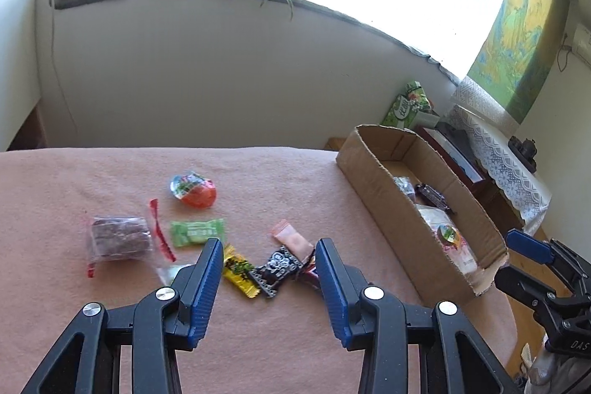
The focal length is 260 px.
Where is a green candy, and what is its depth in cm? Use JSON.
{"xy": [197, 230], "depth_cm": 21.7}
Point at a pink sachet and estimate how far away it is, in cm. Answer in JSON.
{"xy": [293, 239], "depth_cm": 24.1}
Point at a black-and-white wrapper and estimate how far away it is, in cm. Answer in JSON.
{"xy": [278, 269], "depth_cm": 20.9}
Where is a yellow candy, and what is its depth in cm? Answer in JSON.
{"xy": [239, 270], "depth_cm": 19.8}
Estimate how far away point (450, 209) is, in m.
0.310
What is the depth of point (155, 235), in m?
0.206
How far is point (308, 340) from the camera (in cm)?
17.6
